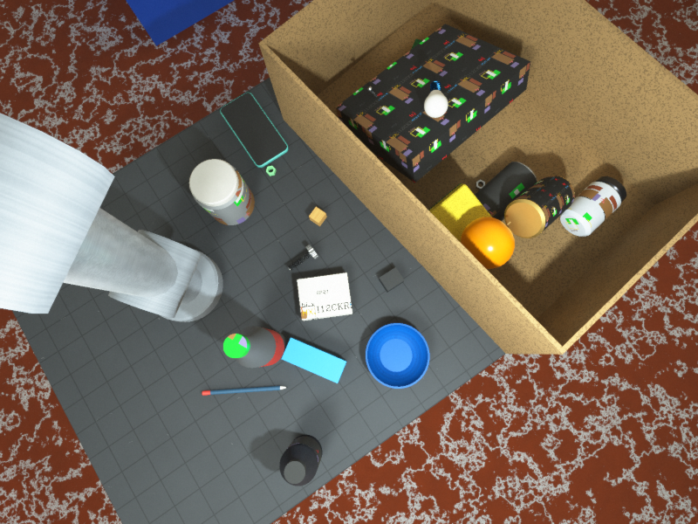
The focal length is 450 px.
[request] How far does the can at (539,206) sit from pixel (580,177)?
[reply] 9.0 inches
[request] For this image, determine the depth of the phone at (254,129).
[reply] 33.8 inches
[request] Figure out whether the box at (325,296) or pixel (550,367) is nearer the camera.
[reply] The box at (325,296)
[request] I'm wondering how far pixel (28,109) is from the jar at (593,206).
[reply] 77.4 inches
[request] What's the range from the camera to the can at (539,206)?
[reply] 26.3 inches
